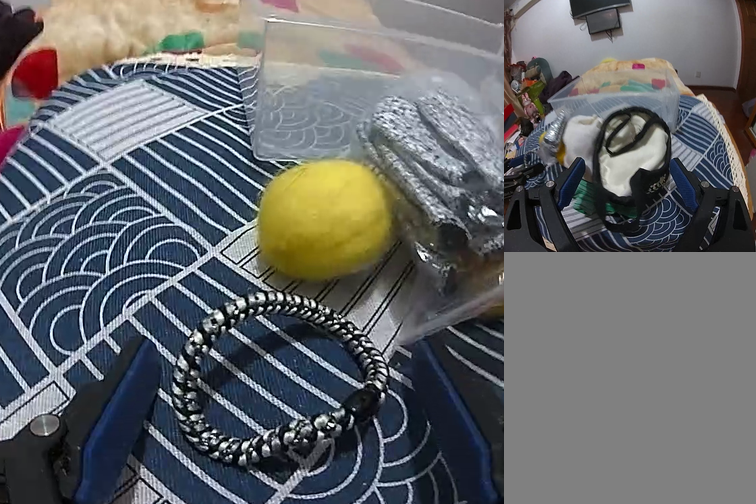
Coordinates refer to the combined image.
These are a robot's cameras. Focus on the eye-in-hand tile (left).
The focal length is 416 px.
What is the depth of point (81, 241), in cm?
14.7
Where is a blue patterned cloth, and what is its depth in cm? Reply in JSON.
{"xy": [71, 231], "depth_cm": 14.9}
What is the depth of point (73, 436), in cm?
6.8
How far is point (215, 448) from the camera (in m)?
0.097
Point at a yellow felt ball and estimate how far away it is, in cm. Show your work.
Pixel: (324, 218)
Endpoints: (257, 220), (396, 220)
Apparent size = 396 - 257 = 139 px
Physical size ~ 4.6 cm
Depth = focal length * physical size / apparent size = 416 * 4.6 / 139 = 13.8 cm
